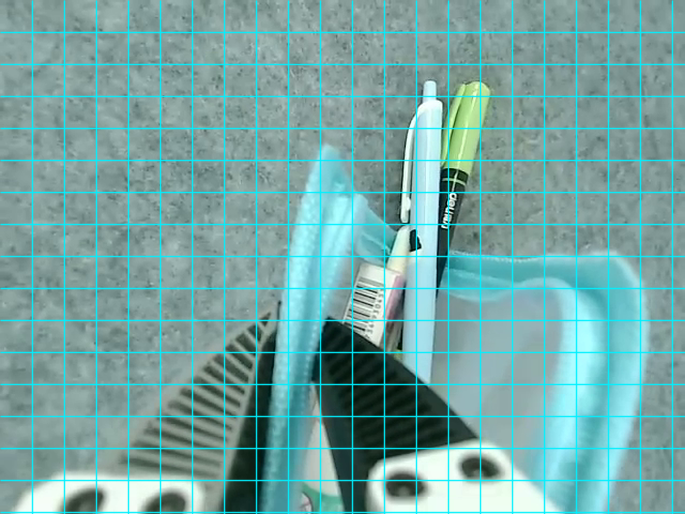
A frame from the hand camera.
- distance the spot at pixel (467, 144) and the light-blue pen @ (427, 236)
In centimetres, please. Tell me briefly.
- Roughly 4.2 cm.
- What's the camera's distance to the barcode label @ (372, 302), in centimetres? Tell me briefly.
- It's 15.9 cm away.
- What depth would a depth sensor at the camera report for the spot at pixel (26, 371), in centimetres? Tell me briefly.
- The depth is 15.9 cm.
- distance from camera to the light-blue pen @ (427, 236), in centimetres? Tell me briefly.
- Approximately 15.9 cm.
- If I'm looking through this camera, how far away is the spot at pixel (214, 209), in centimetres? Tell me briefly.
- About 16.8 cm.
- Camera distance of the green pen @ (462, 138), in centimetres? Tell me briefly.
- Depth: 17.5 cm.
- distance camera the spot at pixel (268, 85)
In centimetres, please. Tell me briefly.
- It's 16.8 cm away.
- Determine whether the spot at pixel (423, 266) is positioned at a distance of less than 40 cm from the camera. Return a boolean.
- true
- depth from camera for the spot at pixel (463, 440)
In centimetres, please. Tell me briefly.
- Around 8.4 cm.
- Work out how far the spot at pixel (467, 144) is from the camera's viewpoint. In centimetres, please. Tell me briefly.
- About 17.5 cm.
